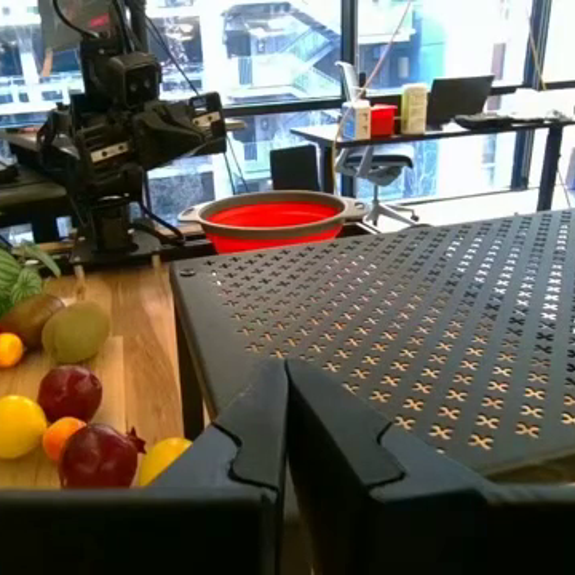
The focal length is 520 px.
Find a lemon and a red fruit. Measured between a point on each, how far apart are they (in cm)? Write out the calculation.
Lemon: at (13, 420), depth ≈ 36.5 cm
Red fruit: at (69, 396), depth ≈ 39.7 cm
Offset in the image plane ≈ 3.1 cm
Depth offset = 39.7 - 36.5 = 3.2 cm
Distance = sqrt(offset in the image plane^2 + depth offset^2) = sqrt(3.1^2 + 3.2^2) = 4.5 cm
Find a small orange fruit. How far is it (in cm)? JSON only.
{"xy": [56, 436], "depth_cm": 35.7}
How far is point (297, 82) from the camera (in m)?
3.571
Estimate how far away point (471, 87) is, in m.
3.105
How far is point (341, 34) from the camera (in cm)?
350.5
